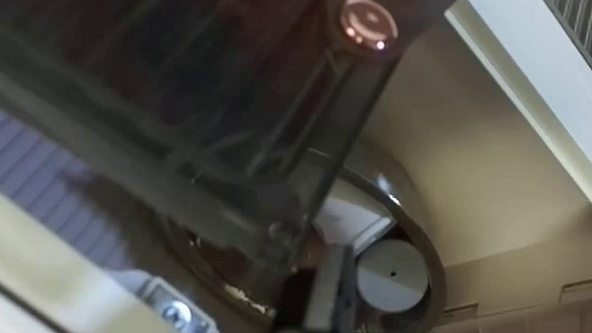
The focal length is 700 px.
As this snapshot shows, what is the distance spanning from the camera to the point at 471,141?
0.41 meters

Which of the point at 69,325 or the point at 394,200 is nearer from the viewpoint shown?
the point at 69,325

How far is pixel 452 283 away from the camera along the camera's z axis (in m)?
0.50

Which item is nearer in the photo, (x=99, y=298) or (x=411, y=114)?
(x=99, y=298)

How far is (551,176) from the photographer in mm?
391

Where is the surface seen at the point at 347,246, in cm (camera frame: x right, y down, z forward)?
(1.2, 1.8, 15.6)

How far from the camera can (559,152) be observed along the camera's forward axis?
35.0 cm

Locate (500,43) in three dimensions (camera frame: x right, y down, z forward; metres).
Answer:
(0.097, -0.059, 0.324)

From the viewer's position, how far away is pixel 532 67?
337 millimetres

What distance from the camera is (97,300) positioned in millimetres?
167

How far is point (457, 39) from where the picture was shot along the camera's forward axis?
358 mm

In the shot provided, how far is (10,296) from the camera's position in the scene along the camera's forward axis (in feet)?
0.52

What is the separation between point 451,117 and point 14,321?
30.2 cm

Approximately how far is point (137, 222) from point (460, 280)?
0.761ft

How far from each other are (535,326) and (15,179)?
1.108 ft

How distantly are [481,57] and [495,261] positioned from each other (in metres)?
0.20

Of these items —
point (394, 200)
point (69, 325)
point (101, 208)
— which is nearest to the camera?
point (69, 325)

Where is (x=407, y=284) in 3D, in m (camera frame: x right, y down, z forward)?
(0.069, 0.074, 0.425)

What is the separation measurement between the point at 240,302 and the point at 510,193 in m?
0.20

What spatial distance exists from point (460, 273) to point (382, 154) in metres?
0.12

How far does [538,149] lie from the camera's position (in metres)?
0.38

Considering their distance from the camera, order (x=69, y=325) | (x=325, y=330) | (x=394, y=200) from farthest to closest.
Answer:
(x=394, y=200)
(x=69, y=325)
(x=325, y=330)
